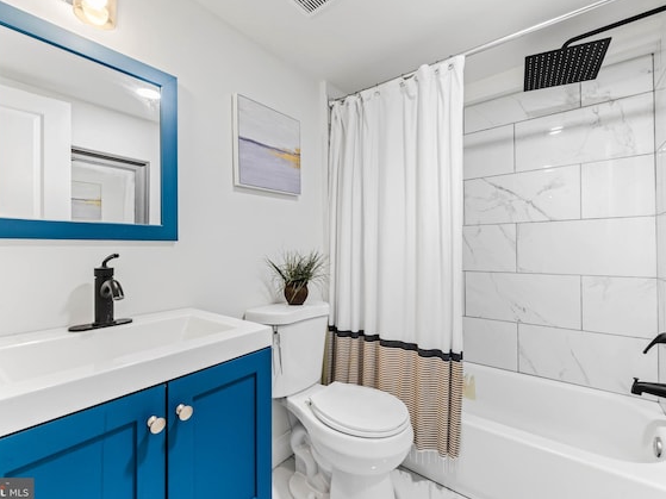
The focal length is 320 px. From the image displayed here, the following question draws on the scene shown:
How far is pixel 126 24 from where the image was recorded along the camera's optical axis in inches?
48.1

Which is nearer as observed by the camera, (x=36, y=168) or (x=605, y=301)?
(x=36, y=168)

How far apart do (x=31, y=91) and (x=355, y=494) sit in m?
1.86

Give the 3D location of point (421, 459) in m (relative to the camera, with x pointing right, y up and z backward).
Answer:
(0.46, -1.09, -1.69)

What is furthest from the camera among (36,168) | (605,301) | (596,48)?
(605,301)

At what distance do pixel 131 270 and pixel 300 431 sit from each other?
1.18 m

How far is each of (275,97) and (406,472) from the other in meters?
2.17

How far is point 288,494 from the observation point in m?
1.57

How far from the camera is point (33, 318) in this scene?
102 cm

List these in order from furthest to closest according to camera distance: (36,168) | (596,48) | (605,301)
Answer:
(605,301)
(596,48)
(36,168)

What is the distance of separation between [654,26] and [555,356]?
175cm

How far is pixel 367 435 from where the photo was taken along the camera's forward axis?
1238 mm

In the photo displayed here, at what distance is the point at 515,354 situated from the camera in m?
2.05

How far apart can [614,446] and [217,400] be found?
1.97 metres

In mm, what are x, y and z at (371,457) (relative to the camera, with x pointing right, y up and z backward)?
(143, -786, -1217)

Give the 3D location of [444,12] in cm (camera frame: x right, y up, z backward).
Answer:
(51, 109, -149)

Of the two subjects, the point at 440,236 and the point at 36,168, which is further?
the point at 440,236

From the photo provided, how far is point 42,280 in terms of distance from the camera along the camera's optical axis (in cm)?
103

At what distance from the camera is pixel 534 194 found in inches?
78.6

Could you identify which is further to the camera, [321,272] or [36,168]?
[321,272]

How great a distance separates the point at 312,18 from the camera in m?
1.52

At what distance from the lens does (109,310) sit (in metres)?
1.10

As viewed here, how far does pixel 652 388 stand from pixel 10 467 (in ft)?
6.56
